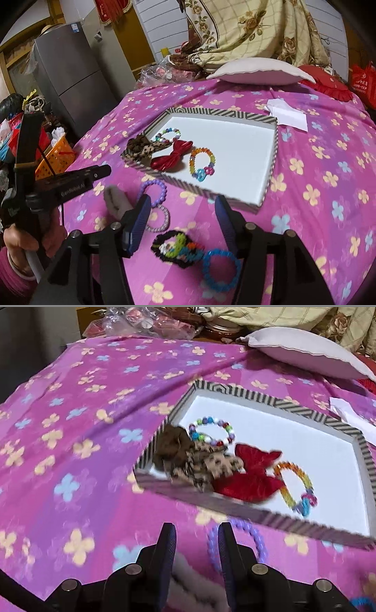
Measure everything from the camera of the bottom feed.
[request] Is the white fuzzy scrunchie at [194, 592] located more distant from the camera compared to the striped-rim white tray at [367, 463]?
(1) No
(2) Yes
[reply] 1
[request] Give the range difference of the surface at [142, 381] relative to the leopard bow at [198, 463].
(1) 21.3 centimeters
(2) 42.7 centimeters
[reply] 1
[request] How far is the red bow at [250, 474] from where the picture was taken?
(1) 24.7 centimeters
(2) 53.3 centimeters
[reply] 1
[request] Where along the depth axis is the surface at [112, 503], counting from the camera?
(1) 49.9 centimeters
(2) 11.5 centimeters
(3) 24.0 centimeters
[reply] 3
